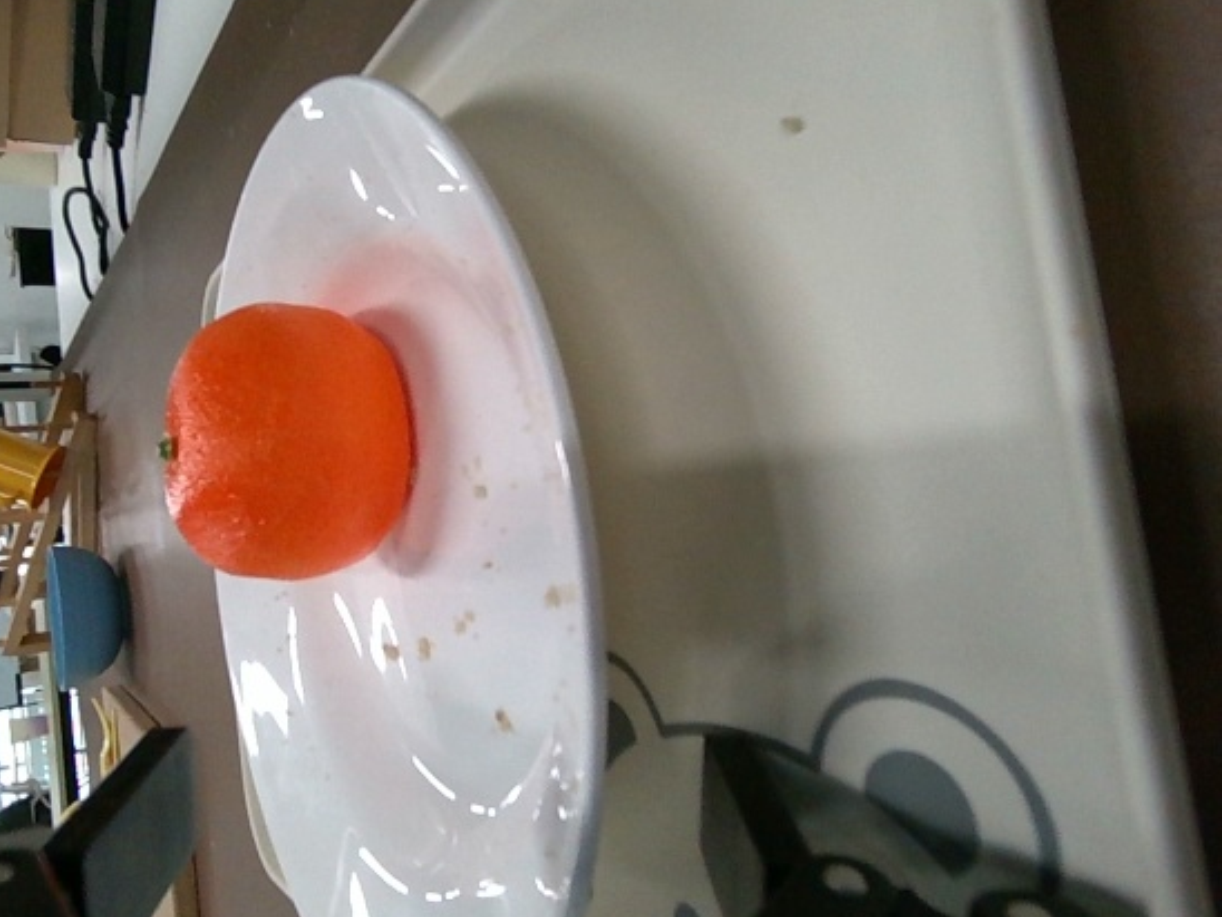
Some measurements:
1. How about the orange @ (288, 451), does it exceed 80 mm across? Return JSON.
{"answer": false}
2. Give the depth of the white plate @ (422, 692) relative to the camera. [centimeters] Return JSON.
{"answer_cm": 22.4}
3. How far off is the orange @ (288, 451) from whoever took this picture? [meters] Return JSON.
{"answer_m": 0.196}
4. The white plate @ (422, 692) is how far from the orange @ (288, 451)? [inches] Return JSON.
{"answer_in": 2.9}
